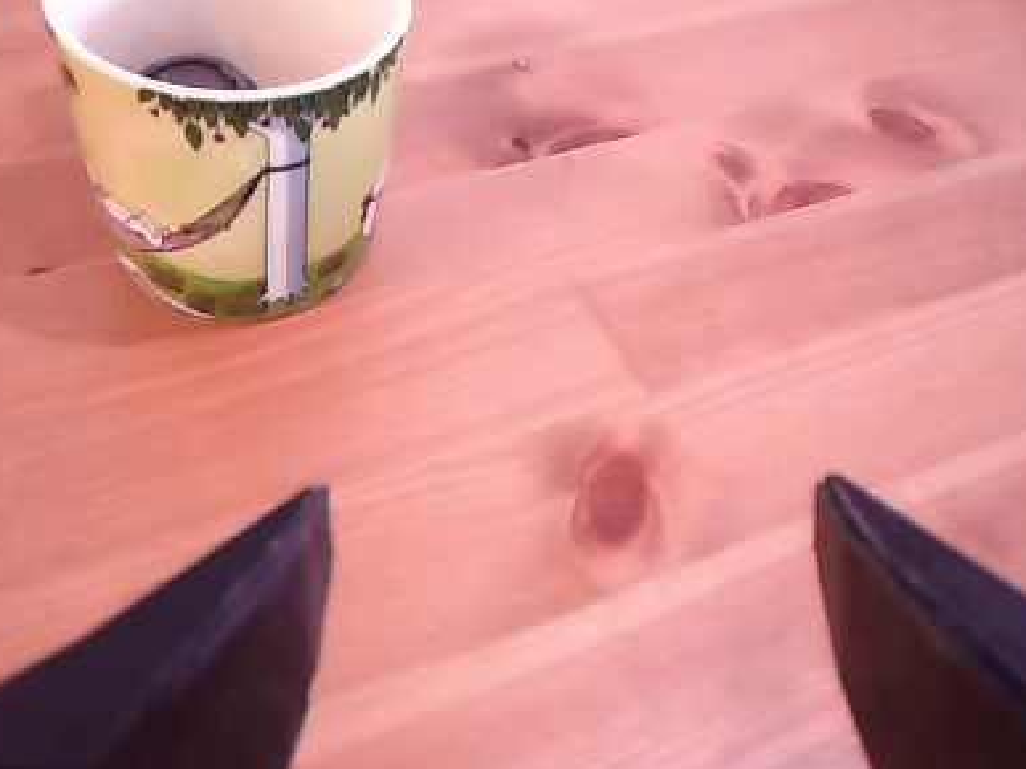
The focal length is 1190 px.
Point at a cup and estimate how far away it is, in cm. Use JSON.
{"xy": [226, 25], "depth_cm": 32.1}
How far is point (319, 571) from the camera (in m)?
0.12
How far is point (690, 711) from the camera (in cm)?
25.7
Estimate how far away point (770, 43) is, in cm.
43.4
